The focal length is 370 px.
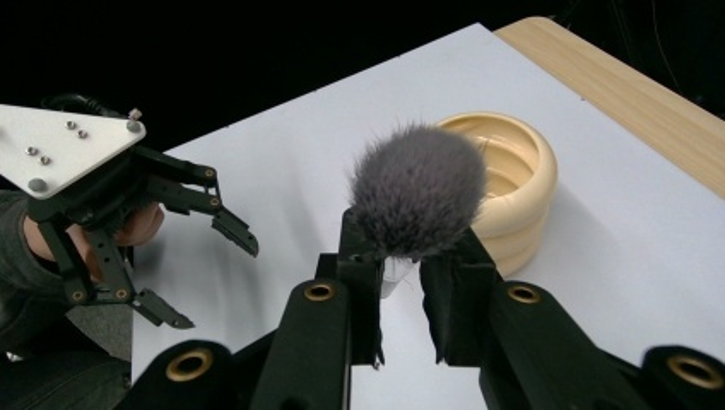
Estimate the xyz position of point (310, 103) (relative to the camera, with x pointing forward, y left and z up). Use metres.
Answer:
(0.486, 0.067, 0.133)

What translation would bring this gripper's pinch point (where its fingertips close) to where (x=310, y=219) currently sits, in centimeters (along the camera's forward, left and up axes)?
(26.1, 6.1, -0.8)

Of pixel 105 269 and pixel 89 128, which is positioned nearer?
pixel 89 128

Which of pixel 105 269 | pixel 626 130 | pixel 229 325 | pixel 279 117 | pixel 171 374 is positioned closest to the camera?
pixel 171 374

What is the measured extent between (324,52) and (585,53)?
23.68 inches

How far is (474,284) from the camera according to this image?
2.87 inches

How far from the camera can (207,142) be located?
0.48m

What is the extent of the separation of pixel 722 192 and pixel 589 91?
0.553 feet

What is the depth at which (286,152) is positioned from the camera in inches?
17.27

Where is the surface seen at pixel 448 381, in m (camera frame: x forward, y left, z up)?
(0.260, -0.061, -0.125)

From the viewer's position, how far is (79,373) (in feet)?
1.19

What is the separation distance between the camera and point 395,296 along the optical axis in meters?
0.31

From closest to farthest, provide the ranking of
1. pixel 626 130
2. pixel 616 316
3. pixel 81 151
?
pixel 81 151
pixel 616 316
pixel 626 130

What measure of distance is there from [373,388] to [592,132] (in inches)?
12.41

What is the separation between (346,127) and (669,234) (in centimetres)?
32.4

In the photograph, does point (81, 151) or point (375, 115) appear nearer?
point (81, 151)

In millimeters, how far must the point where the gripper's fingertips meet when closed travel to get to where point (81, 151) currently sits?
189

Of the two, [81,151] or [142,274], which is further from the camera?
[142,274]

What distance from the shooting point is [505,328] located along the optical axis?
2.48 inches

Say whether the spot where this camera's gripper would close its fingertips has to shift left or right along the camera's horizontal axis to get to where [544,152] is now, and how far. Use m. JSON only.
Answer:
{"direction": "right", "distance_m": 0.109}

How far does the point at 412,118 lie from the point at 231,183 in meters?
0.22

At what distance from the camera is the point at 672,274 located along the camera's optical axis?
271 mm

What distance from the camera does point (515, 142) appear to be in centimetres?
27.3

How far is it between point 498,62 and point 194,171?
1.243 feet

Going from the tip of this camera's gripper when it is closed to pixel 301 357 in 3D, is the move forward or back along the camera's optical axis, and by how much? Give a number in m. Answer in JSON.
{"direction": "back", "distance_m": 0.059}

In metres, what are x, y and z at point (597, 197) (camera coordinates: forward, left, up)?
(0.321, -0.205, 0.007)

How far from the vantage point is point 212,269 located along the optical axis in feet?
1.20
